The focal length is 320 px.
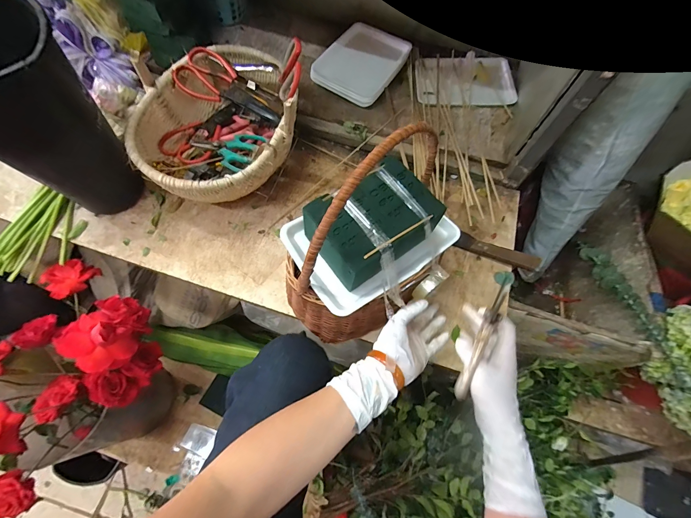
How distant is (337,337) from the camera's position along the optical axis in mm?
525

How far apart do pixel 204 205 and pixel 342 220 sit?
386mm

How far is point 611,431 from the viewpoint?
87.6 cm

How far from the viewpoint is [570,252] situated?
3.411ft

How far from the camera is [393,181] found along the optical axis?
0.43 m

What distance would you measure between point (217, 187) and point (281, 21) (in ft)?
2.02

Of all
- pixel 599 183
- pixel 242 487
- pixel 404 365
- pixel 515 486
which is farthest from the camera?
pixel 599 183

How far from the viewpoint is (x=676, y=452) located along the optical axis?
828mm

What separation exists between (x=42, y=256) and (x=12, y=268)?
0.05m

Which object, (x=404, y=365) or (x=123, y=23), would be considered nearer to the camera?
(x=404, y=365)

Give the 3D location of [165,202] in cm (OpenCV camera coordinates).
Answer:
(-36.5, -11.4, 64.7)

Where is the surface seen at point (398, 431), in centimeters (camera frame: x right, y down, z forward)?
(13.1, 42.7, 78.9)

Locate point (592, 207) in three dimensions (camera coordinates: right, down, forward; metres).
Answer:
(0.571, -0.120, 0.735)

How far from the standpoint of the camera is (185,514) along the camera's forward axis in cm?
24.5

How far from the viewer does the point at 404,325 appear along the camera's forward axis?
0.44m

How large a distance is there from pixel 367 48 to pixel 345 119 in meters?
0.23

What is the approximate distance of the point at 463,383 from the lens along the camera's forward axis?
38.8 centimetres

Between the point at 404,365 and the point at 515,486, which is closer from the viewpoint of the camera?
the point at 515,486

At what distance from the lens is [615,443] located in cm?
112.4

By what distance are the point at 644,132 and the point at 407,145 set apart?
435mm

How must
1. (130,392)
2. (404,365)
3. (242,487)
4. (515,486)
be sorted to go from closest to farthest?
1. (242,487)
2. (515,486)
3. (404,365)
4. (130,392)

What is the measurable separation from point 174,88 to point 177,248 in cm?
32.2

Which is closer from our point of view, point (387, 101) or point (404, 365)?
point (404, 365)
